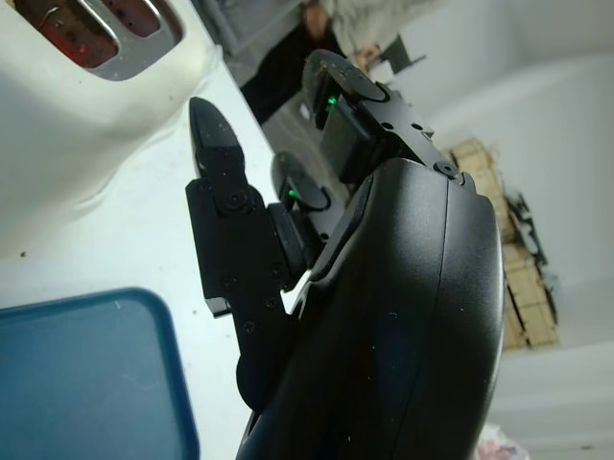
(1) closest to cam between point column 407, row 118 and point column 438, row 76?
Solution: Point column 407, row 118 is closest.
(2) Point column 45, row 190 — depth? I need it in meters.
Solution: Roughly 0.119m.
(3) depth of point column 375, row 235
I need it in meters.
Solution: About 0.063m from the camera.
(4) Along the camera's depth axis, how much farther is point column 507, row 228 than point column 87, row 305? I need it in meters.
Solution: It's 2.301m deeper.
(5) Check whether the distance from the camera to point column 575, row 78 exceeds 1.8m.
Solution: yes
(6) Distance, point column 575, row 78 to point column 407, row 118? I need it in meters.
Solution: I'd say 3.436m.
